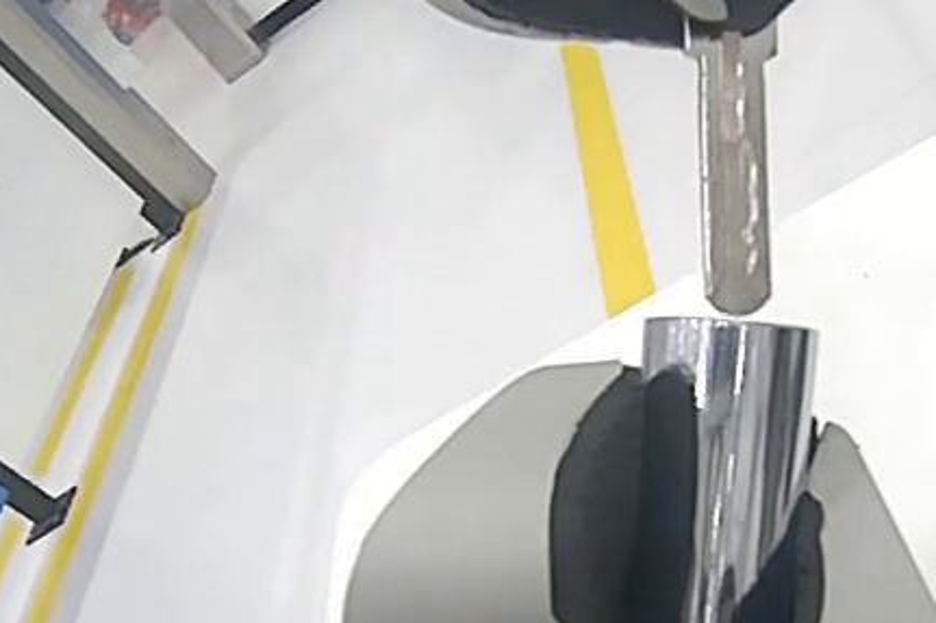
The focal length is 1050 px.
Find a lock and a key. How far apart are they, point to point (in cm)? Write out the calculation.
Lock: at (739, 417), depth ≈ 10.8 cm
Key: at (739, 198), depth ≈ 11.2 cm
Difference across the image ≈ 2.4 cm
Depth difference = 11.2 - 10.8 = 0.4 cm
Straight-line distance = √(difference across the image² + depth difference²) = √(2.4² + 0.4²) = 2.4 cm
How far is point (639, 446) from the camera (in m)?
0.110
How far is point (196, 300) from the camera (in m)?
3.194
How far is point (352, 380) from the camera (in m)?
2.267
